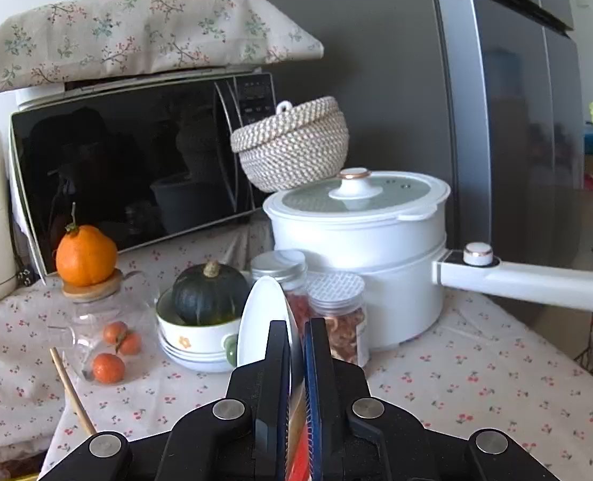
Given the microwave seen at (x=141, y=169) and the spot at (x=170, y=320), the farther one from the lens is the microwave seen at (x=141, y=169).
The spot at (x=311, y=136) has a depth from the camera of 51.8 cm.
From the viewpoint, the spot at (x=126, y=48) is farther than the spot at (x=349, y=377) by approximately 41.3 cm.
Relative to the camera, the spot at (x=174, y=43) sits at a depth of 54.4 cm.
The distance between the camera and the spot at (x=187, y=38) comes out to 55.3 cm.
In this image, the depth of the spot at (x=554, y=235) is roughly 91.8 cm.
